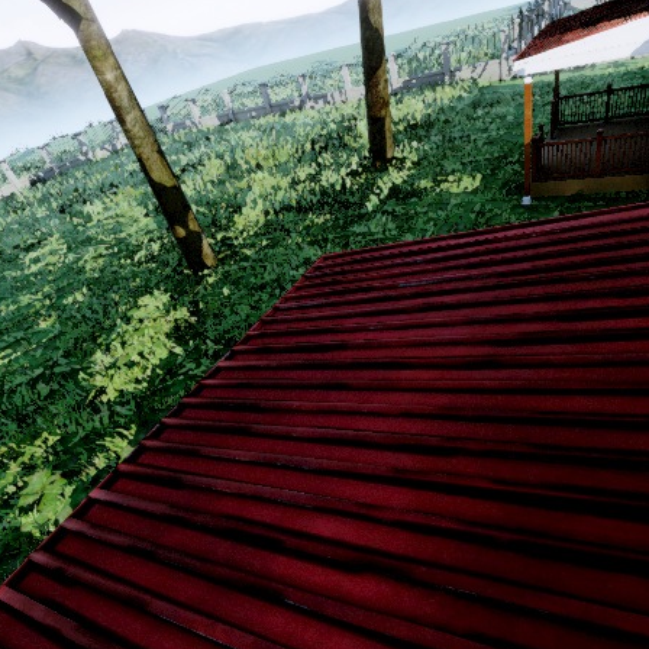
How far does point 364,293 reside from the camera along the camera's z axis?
3238 millimetres

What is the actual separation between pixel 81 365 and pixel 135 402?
2.81 metres

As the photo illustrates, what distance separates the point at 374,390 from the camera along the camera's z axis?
2.23 meters

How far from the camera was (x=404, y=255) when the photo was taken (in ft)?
11.6

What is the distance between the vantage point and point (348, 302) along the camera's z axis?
3.19 m

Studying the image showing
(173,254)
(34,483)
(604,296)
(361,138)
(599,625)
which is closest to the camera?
(599,625)

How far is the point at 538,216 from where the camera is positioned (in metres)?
11.2

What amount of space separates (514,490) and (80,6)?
13.5m

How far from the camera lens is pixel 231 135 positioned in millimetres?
31510

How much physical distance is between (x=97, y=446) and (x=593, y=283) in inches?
317

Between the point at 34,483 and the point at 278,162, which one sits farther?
the point at 278,162

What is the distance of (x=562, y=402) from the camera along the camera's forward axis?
171 cm

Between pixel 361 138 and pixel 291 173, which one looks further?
pixel 361 138

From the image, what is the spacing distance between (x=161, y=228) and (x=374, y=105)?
353 inches

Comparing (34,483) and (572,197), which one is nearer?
(34,483)

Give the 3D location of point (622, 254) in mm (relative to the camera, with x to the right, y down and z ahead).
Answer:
(1597, -368, 2436)

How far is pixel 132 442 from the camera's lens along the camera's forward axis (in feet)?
25.8

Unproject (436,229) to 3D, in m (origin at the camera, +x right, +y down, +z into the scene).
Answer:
(2.92, -2.38, 12.08)

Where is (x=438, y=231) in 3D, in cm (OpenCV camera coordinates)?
(294, -232, 1199)

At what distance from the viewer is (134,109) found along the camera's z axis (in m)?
12.1

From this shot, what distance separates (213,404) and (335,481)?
111 centimetres

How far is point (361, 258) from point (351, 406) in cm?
184

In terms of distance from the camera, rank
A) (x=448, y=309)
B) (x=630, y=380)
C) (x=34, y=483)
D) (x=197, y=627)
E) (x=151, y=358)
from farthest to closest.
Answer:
(x=151, y=358)
(x=34, y=483)
(x=448, y=309)
(x=630, y=380)
(x=197, y=627)
